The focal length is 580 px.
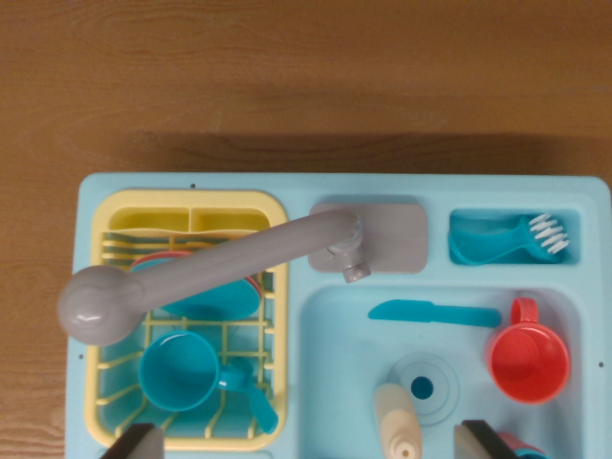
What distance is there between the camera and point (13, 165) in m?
0.551

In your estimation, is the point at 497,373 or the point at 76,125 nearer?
the point at 497,373

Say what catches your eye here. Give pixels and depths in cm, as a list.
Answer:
- light-blue sink basin (330,382): 48.2 cm
- grey faucet (206,267): 24.7 cm
- red cup (528,360): 47.2 cm
- teal cup (180,369): 47.6 cm
- beige detergent bottle (396,423): 38.7 cm
- teal brush (511,241): 43.5 cm

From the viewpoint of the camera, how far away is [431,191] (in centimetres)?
42.6

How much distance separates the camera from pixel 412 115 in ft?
1.753

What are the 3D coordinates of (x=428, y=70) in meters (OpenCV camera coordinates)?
(0.109, -0.151, 0.537)

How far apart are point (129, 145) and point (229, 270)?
0.340 metres

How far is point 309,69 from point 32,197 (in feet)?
0.929

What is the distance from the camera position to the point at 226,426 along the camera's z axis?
433 millimetres

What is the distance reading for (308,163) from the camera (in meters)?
0.536

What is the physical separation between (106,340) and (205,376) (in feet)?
0.799

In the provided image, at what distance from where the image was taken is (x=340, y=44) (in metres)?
0.543

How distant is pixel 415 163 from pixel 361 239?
18.5 cm

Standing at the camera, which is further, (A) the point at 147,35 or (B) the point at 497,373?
(A) the point at 147,35

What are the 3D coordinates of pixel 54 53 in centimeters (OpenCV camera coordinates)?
(-24.3, -17.3, 55.9)

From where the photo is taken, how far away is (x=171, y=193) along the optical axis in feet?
1.414

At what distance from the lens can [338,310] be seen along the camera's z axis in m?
0.485

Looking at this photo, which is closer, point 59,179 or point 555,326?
point 555,326
